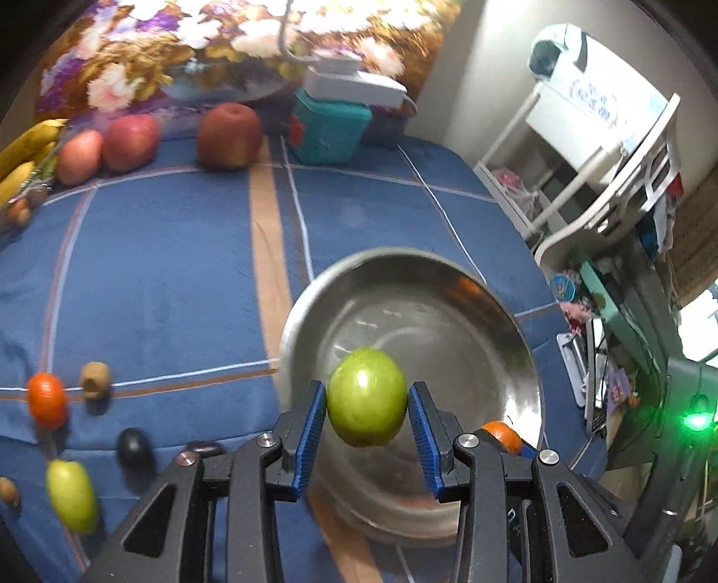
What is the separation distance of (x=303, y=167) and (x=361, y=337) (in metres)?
0.211

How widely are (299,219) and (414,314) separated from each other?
0.134m

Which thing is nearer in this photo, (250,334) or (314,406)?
(314,406)

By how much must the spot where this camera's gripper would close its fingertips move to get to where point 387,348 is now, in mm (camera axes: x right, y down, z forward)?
(19, -9, 85)

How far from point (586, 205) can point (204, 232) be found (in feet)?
2.798

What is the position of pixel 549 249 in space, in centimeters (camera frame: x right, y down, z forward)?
(32.6, -11.5, 39.4)

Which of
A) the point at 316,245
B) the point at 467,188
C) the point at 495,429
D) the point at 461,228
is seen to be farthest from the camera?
the point at 467,188

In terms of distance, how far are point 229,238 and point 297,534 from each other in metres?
0.224

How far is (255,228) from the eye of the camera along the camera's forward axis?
21.4 centimetres

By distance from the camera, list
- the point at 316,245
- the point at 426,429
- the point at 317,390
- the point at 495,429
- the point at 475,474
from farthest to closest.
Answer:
the point at 316,245
the point at 495,429
the point at 317,390
the point at 426,429
the point at 475,474

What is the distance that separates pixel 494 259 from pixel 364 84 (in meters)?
0.274

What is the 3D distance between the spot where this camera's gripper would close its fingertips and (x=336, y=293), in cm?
8.3

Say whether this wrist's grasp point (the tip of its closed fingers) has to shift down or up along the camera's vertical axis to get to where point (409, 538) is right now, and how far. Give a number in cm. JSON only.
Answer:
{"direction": "down", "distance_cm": 9.7}

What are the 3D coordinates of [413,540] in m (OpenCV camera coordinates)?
(0.030, 0.134, 0.122)

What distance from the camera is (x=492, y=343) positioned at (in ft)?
0.821

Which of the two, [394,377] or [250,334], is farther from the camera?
[250,334]

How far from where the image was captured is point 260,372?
0.170 m

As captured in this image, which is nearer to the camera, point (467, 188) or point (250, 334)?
point (250, 334)

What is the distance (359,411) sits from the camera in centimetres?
10.9

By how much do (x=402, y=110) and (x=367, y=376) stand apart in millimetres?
398

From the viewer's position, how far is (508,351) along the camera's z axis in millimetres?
242

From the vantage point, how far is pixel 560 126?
32.5cm

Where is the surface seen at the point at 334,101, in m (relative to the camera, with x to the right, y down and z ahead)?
(-0.031, -0.233, 0.232)

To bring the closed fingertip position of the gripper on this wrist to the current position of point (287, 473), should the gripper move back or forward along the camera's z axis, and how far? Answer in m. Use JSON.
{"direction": "back", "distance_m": 0.063}

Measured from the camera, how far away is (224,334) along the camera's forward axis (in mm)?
170

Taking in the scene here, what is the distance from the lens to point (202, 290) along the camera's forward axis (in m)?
0.176

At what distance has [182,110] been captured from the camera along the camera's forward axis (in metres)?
0.214
